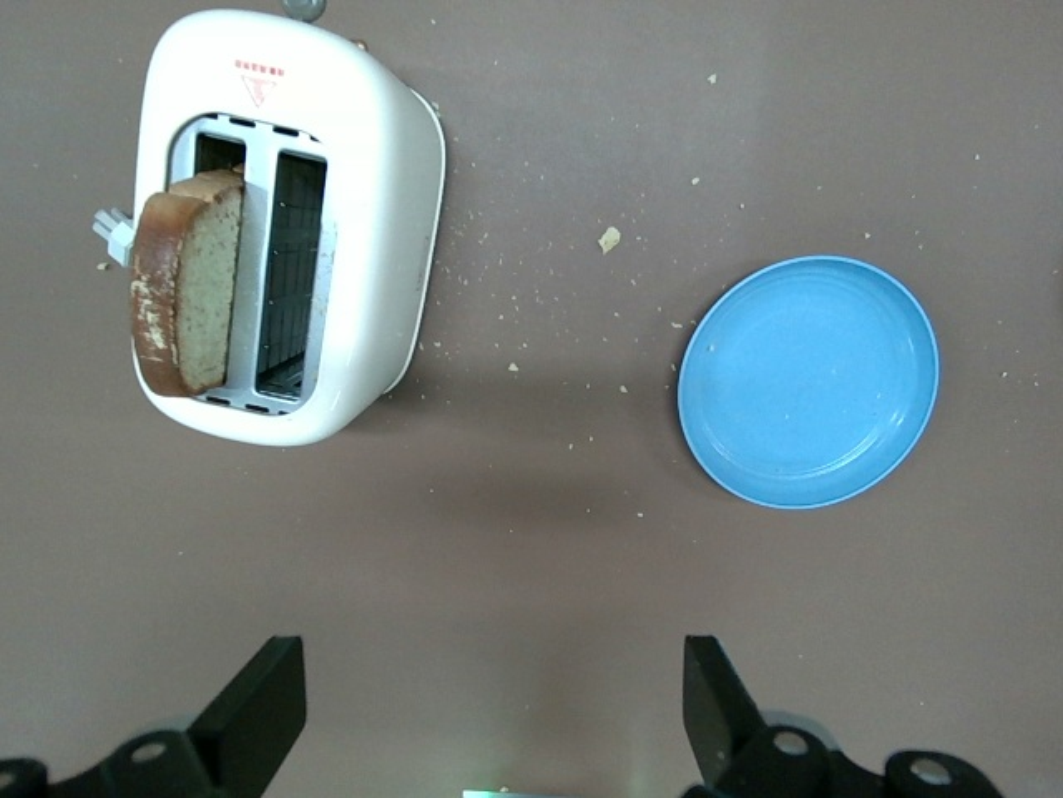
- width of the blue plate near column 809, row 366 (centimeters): 19.7
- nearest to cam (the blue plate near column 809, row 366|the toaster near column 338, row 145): toaster
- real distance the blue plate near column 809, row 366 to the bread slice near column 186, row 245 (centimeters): 43.2
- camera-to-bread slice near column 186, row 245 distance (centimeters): 28.0
